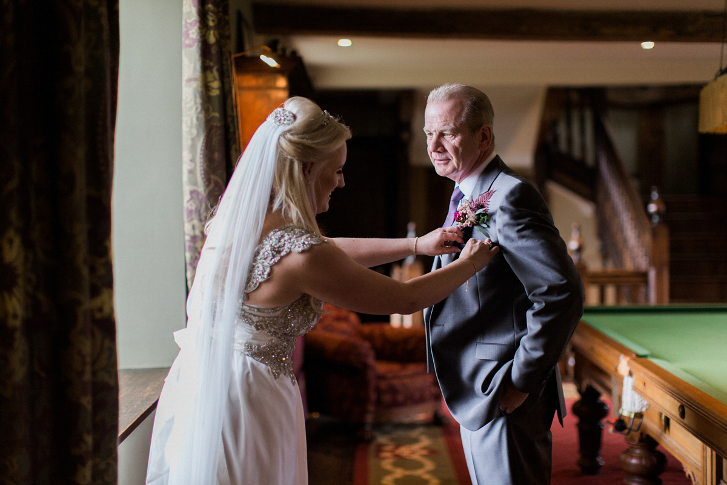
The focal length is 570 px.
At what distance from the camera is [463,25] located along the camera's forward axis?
16.5ft

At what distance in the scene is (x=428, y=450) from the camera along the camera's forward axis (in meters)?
4.09

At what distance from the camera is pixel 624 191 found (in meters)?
7.66

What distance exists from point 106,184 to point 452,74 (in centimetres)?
607

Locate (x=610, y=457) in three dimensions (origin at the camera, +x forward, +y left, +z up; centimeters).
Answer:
(388, -168, -146)

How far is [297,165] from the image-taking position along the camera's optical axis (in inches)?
60.2

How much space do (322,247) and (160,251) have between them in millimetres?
1363

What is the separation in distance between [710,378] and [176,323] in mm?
2190

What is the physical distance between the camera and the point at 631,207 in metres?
7.29

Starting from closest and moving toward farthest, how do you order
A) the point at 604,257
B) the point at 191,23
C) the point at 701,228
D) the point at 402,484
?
1. the point at 191,23
2. the point at 402,484
3. the point at 604,257
4. the point at 701,228

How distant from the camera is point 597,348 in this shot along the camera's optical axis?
116 inches

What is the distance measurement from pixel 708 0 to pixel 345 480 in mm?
4885

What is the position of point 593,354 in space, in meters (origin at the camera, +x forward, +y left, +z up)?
(3.02, -1.22, -0.59)

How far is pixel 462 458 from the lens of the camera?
3.92 metres

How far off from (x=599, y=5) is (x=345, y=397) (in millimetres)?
3941

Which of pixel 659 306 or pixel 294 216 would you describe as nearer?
pixel 294 216

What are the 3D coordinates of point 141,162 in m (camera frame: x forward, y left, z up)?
(2.50, 0.97, 0.35)

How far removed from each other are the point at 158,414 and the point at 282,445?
0.43 m

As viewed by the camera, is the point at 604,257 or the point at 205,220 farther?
the point at 604,257

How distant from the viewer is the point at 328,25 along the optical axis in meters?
4.98

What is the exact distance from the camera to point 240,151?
254 centimetres

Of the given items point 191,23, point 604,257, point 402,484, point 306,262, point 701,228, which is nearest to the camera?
point 306,262

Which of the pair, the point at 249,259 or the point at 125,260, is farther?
the point at 125,260
